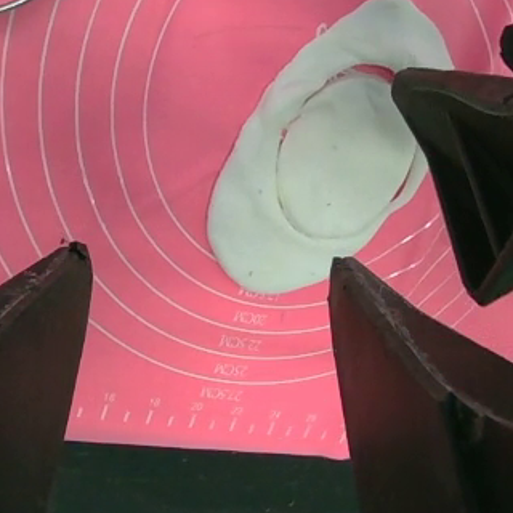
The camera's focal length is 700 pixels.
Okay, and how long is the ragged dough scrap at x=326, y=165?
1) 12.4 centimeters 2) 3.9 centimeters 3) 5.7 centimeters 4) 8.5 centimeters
1)
